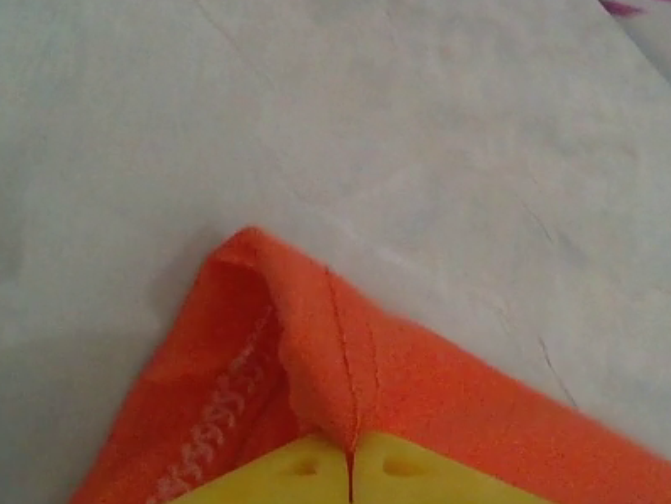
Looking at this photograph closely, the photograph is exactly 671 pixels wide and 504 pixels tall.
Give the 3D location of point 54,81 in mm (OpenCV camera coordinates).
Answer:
(-40, -24, 93)

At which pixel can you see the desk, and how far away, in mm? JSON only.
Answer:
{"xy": [154, 16], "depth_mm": 100}

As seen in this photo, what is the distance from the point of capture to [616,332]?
163 mm

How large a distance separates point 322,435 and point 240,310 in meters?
0.03

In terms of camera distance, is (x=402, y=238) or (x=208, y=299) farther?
(x=402, y=238)

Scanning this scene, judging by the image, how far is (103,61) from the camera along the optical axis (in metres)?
0.10

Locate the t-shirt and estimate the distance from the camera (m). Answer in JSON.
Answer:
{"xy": [457, 386], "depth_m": 0.132}

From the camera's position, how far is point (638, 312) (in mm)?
168

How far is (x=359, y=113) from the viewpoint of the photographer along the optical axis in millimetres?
121

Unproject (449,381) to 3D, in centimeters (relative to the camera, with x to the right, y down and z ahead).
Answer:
(2.2, 2.5, 13.1)

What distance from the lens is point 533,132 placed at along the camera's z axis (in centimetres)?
14.5

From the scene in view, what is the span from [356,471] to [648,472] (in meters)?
0.12

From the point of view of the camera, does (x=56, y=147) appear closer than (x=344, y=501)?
No

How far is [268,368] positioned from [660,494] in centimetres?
12.0

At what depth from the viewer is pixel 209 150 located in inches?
4.18

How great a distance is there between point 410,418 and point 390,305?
2.1cm

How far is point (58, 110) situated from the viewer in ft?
0.31

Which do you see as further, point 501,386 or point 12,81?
point 501,386

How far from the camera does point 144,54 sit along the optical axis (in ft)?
0.33
